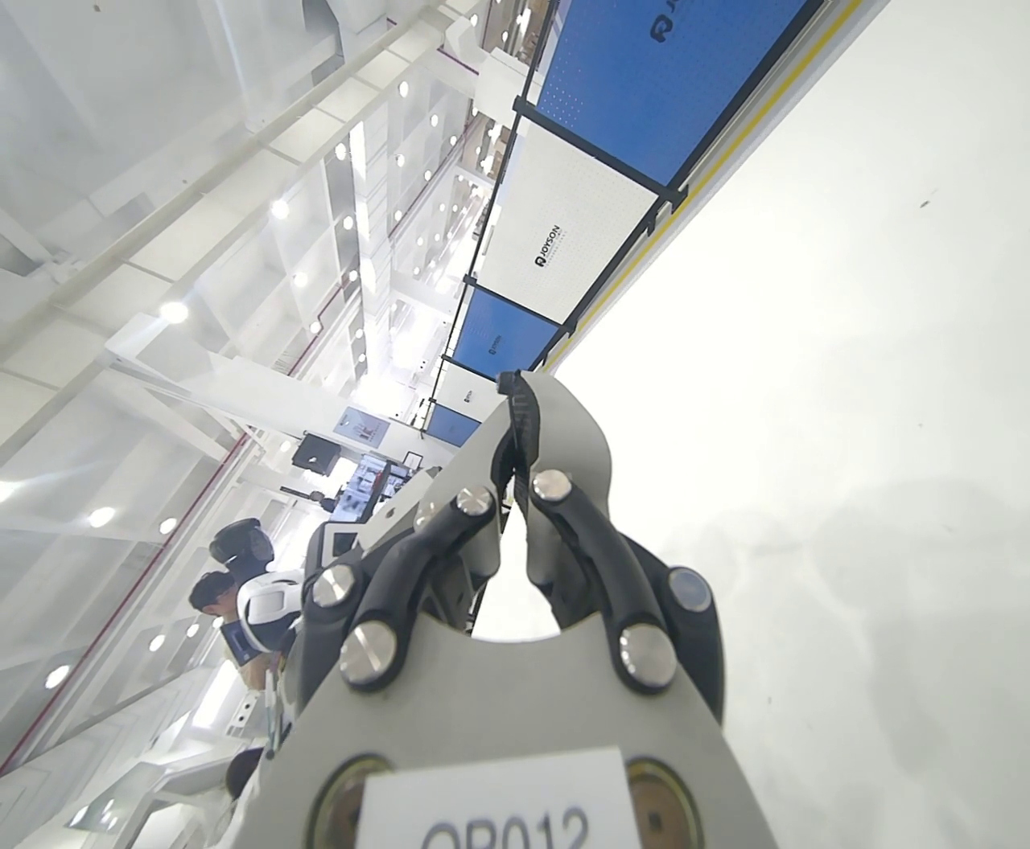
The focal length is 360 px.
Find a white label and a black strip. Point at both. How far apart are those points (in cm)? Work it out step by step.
White label: at (570, 800), depth ≈ 4.6 cm
Black strip: at (588, 145), depth ≈ 96.2 cm
Offset across the image ≈ 74.0 cm
Depth offset = 96.2 - 4.6 = 91.6 cm
Distance = √(offset across the image² + depth offset²) = √(74.0² + 91.6²) = 117.8 cm
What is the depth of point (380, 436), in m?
3.947
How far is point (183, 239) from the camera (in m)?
2.776
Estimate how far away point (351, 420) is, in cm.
388.1
